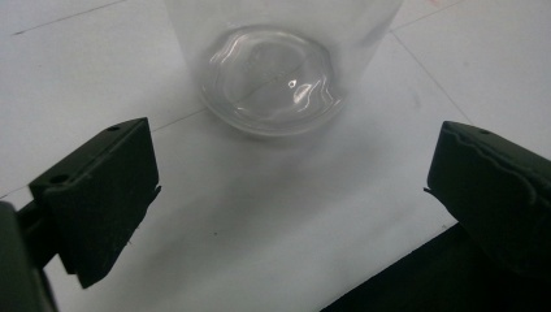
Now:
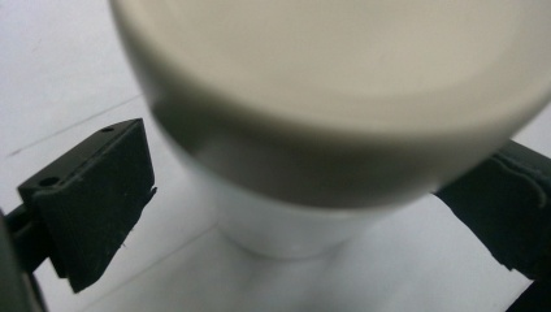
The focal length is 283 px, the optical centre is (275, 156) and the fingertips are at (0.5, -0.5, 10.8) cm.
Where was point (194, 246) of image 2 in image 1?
[181, 125]
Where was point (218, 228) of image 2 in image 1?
[207, 112]
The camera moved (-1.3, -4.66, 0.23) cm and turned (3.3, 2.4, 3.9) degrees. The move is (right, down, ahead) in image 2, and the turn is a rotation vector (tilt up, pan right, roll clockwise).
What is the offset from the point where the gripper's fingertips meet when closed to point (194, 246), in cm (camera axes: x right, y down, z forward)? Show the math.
Match in image 1: (181, 125)
Lens distortion: small
Corrected for the turn = (181, 125) rotated by (-3.3, -2.4, -3.9) degrees = (167, 148)
Disparity in y = 148 − 246 = -98 px
Pixels from centre = 148 − 156 = -8 px
Depth = (focal length × move down − pixels from centre × move ahead) / disparity = (283 × (-4.66) − (-8) × 0.23) / (-98) = (-1318.78 − (-1.84)) / (-98) = -1316.94 / (-98) = 13.4 cm
Right of the camera = (x − centre x) × depth / focal length = (194 − 275) × 13.4 / 283 = -3.8 cm
Down from the camera = (y − centre y) × depth / focal length = (246 − 156) × 13.4 / 283 = 4.3 cm
From the fingertips = (right, down, depth) − fingertips = (-3.8, 4.3, 13.4) − (0.5, -0.5, 10.8) = (-4.3, 4.8, 2.6) cm
If I closed now, would that point be between the fingertips? no
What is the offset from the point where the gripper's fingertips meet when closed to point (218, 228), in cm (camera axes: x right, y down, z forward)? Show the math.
Match in image 1: (207, 112)
Lens distortion: small
Corrected for the turn = (207, 112) rotated by (-3.3, -2.4, -3.9) degrees = (193, 133)
Disparity in y = 133 − 228 = -95 px
Pixels from centre = 133 − 156 = -23 px
Depth = (focal length × move down − pixels from centre × move ahead) / disparity = (283 × (-4.66) − (-23) × 0.23) / (-95) = (-1318.78 − (-5.29)) / (-95) = -1313.49 / (-95) = 13.8 cm
Right of the camera = (x − centre x) × depth / focal length = (218 − 275) × 13.8 / 283 = -2.8 cm
Down from the camera = (y − centre y) × depth / focal length = (228 − 156) × 13.8 / 283 = 3.5 cm
From the fingertips = (right, down, depth) − fingertips = (-2.8, 3.5, 13.8) − (0.5, -0.5, 10.8) = (-3.3, 4.0, 3.0) cm
If I closed now, would that point be between the fingertips? no
